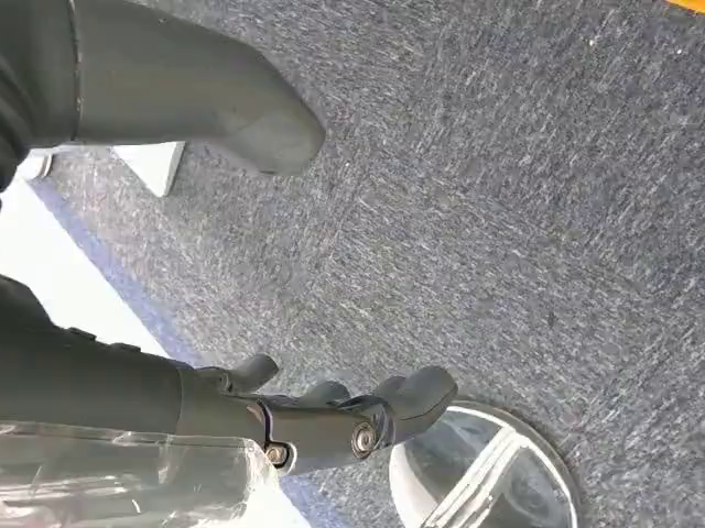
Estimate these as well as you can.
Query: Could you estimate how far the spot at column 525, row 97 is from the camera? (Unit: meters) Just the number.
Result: 0.703
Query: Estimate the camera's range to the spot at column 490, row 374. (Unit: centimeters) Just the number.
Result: 79.2
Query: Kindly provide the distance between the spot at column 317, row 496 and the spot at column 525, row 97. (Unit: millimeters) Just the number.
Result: 897
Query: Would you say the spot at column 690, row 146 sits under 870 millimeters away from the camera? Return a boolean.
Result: True
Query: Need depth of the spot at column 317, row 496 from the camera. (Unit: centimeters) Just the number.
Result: 104.8
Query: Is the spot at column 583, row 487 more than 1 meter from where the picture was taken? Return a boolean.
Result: False
